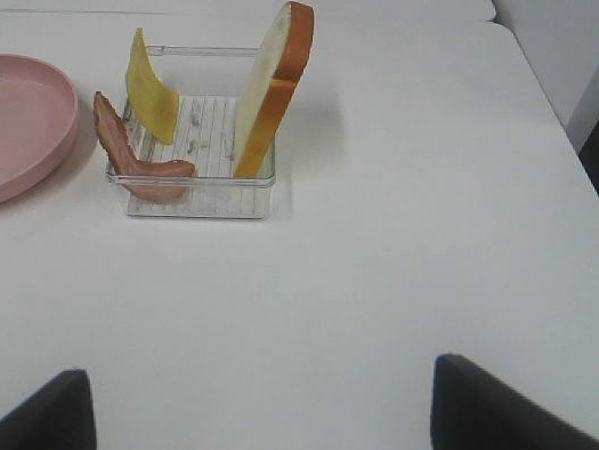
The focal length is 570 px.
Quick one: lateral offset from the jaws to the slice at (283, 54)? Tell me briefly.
Looks like 2.8 centimetres to the right.
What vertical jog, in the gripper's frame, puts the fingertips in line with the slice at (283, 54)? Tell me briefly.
Nudge it 5.9 centimetres up.
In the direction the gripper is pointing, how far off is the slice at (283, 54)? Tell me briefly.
Something like 34.3 centimetres.
